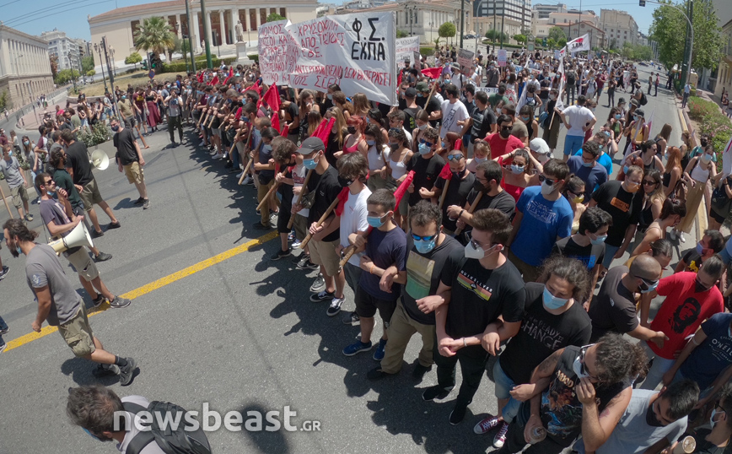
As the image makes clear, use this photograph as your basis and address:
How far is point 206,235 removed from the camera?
7789 millimetres

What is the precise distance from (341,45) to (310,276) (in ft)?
13.5

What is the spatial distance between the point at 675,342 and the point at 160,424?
3.75 meters

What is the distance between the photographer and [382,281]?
149 inches

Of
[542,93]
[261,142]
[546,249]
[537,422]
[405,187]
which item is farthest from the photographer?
[542,93]

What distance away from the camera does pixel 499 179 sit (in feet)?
14.8

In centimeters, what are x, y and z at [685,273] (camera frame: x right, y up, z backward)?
(253, -37, -363)

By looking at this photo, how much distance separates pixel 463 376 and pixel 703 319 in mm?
1902

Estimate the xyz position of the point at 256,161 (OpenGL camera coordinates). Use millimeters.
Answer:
(-1753, 1049, -7367)

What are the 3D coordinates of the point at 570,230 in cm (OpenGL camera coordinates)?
(195, -4, -437)

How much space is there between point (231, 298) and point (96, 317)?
165 centimetres

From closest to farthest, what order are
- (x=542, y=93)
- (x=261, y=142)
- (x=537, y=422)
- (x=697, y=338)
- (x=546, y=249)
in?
(x=537, y=422) < (x=697, y=338) < (x=546, y=249) < (x=261, y=142) < (x=542, y=93)

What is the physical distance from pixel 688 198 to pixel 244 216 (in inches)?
286

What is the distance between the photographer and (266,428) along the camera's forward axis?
3877mm

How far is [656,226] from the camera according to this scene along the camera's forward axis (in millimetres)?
4555

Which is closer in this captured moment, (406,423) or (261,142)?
(406,423)

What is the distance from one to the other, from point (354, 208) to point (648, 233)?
290 cm

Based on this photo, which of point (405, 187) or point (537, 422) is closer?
point (537, 422)

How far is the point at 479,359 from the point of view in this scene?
11.3 feet

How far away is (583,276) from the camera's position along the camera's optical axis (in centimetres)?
282

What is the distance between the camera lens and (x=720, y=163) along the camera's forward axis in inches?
455

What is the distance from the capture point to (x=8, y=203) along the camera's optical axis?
12.1 metres

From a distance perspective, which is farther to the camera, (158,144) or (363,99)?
(158,144)
